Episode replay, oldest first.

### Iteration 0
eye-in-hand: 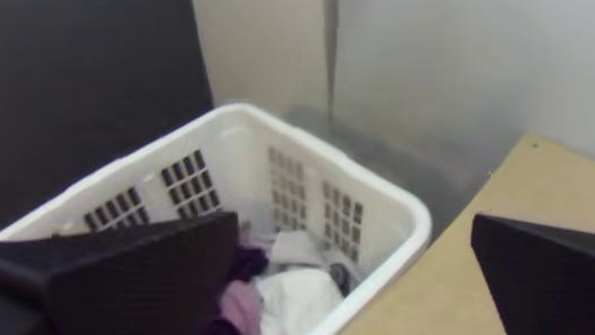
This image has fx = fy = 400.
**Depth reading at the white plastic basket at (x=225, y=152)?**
66.2 centimetres


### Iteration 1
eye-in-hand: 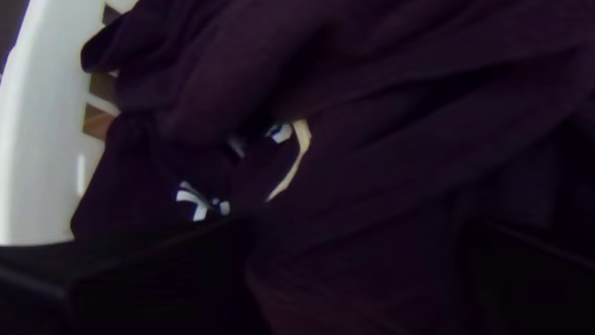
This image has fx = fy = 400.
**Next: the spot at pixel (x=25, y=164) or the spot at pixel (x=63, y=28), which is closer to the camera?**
the spot at pixel (x=25, y=164)

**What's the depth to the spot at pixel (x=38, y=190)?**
14.3 centimetres


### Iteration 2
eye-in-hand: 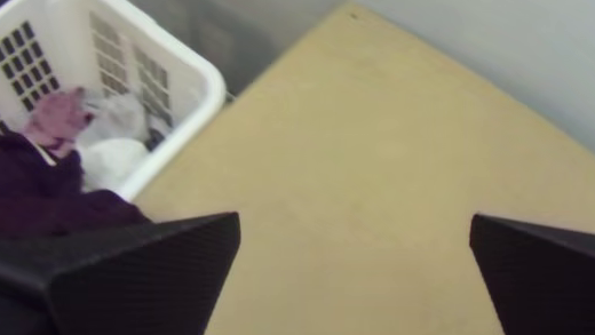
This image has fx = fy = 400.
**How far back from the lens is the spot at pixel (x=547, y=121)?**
44.1 centimetres

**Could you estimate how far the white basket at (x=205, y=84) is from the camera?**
42.4 centimetres


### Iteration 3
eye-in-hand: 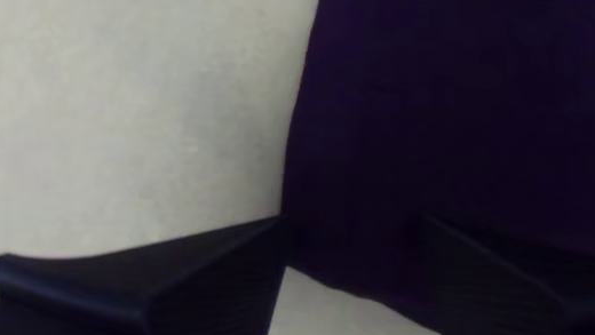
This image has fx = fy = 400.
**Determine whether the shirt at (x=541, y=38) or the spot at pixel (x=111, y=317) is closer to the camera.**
the spot at pixel (x=111, y=317)

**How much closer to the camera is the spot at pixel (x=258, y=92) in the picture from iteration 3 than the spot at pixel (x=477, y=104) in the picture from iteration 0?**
41.5 centimetres


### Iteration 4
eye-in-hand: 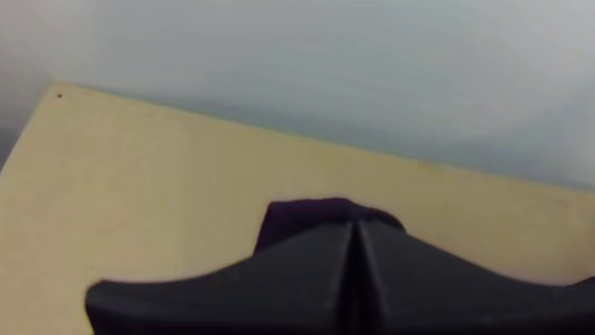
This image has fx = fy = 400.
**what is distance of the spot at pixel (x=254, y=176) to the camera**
50.7 centimetres

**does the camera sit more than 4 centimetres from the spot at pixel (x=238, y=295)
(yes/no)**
yes

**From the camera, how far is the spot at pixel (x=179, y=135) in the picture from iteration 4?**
51.4 centimetres

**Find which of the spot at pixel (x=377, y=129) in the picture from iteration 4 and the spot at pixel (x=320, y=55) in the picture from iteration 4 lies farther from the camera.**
the spot at pixel (x=377, y=129) in the picture from iteration 4

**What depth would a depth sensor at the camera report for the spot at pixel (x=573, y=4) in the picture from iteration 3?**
10.7 centimetres

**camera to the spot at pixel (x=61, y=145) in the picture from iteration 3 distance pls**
13.4 centimetres

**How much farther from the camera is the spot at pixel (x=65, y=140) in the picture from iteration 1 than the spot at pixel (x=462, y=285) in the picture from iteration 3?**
8.5 centimetres

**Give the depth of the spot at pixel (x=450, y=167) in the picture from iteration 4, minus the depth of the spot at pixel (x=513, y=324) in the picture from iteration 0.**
54.0 centimetres

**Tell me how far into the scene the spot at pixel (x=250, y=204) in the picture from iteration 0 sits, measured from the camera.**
70.6 centimetres

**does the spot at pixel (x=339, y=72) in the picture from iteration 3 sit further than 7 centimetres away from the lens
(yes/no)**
yes

